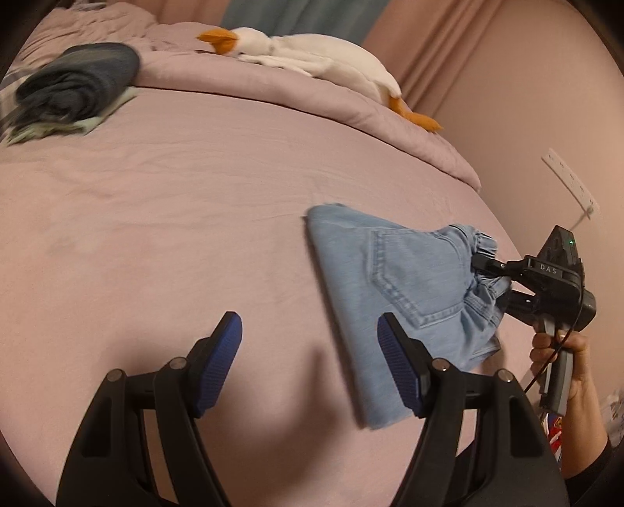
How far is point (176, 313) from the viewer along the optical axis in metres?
0.131

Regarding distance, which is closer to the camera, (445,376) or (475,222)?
(445,376)

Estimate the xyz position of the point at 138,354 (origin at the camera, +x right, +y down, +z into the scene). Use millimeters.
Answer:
(-101, 58, 103)

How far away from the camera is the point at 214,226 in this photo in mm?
187

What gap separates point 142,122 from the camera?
0.768ft

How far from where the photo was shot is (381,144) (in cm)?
51.6

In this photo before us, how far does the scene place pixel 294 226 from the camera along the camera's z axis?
0.742 feet

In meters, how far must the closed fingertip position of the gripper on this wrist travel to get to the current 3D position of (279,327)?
0.038

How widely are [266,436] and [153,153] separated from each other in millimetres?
286

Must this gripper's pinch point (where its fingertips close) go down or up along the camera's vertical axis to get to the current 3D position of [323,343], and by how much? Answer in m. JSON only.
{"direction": "down", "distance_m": 0.028}

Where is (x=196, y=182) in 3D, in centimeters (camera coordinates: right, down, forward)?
(-11.5, -7.1, 20.8)

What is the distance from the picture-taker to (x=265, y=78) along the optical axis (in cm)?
38.1

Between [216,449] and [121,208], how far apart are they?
0.192 meters

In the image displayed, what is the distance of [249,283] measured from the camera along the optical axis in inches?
6.66

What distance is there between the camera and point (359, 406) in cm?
14.0

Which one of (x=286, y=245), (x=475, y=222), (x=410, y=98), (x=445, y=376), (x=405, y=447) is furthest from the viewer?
(x=410, y=98)

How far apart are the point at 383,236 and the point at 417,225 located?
6.74 inches

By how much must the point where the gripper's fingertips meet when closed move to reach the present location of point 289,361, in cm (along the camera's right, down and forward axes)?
(-1.5, 3.5, 1.4)

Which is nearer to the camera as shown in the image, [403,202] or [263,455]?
[263,455]

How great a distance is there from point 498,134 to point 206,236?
140.7 centimetres

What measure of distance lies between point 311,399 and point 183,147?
0.942 ft

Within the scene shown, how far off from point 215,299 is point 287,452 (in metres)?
0.109

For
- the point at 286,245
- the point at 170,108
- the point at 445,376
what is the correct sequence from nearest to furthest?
the point at 445,376 < the point at 286,245 < the point at 170,108

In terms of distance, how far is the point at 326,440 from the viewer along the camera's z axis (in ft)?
0.381

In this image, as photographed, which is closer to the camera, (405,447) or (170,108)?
(405,447)

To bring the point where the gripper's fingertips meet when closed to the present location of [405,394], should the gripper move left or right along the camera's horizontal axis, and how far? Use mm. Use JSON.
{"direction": "right", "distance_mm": 34}

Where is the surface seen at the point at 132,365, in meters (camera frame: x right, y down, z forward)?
(-0.104, 0.063, 0.097)
